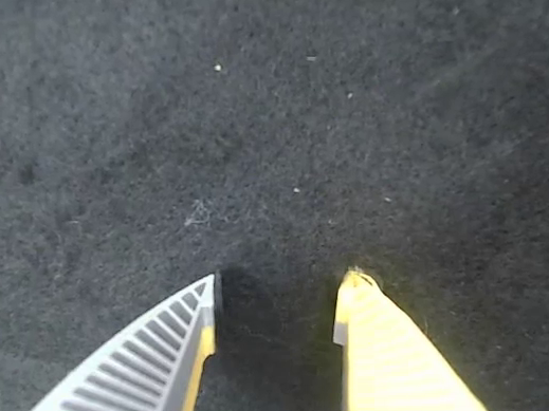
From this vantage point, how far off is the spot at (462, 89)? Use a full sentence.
Looking through the camera, the spot at (462, 89) is about 140 millimetres away.
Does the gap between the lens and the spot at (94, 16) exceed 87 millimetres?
yep
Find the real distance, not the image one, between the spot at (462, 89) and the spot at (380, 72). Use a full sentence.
The actual distance between the spot at (462, 89) and the spot at (380, 72) is close to 24 millimetres.
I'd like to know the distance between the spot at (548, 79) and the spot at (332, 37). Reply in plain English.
Straight-line distance, the spot at (548, 79) to the spot at (332, 37): 61 millimetres.
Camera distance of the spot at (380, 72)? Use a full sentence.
The spot at (380, 72) appears at a camera distance of 140 millimetres.
